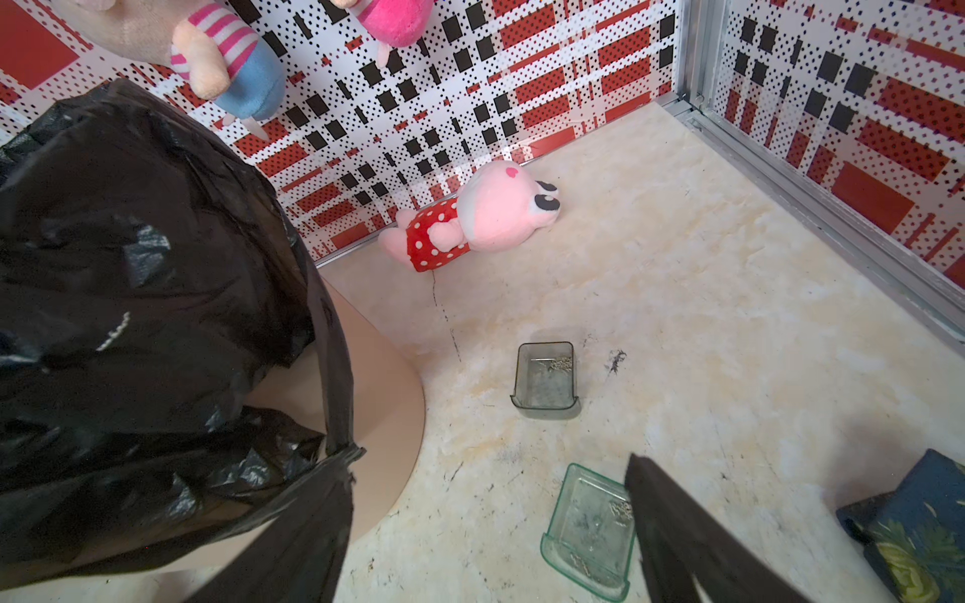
> Measured only along the gripper's pointing direction, how far away from the fingertips is the pink plush at (x=504, y=204) in cm? A rough figure will do. Just the number.
29
> Where is the pink plush at (x=504, y=204) vertically relative to where my hand is pointing, in the wrist camera image in cm? A rough figure will do. Just the number. Use signs: + is up.
+1
> Operator question: is the pink plush at (x=504, y=204) to the gripper's left in this view? True or false?
false
